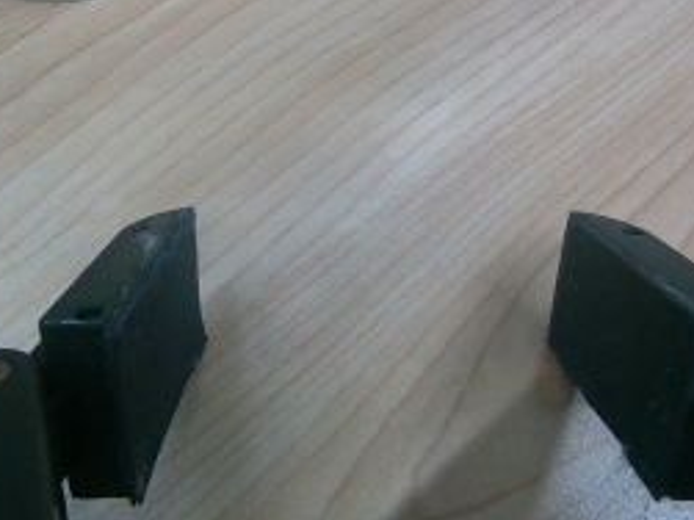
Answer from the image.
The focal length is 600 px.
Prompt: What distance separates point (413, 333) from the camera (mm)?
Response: Estimated at 108 mm.

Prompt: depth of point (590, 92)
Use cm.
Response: Looks like 13.4 cm.

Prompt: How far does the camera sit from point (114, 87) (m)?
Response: The depth is 0.128 m.

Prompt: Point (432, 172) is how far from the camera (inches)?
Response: Approximately 4.8 in.

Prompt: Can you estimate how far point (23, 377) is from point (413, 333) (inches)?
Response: It comes to 2.6 in.

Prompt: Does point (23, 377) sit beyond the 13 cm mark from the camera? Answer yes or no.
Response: No

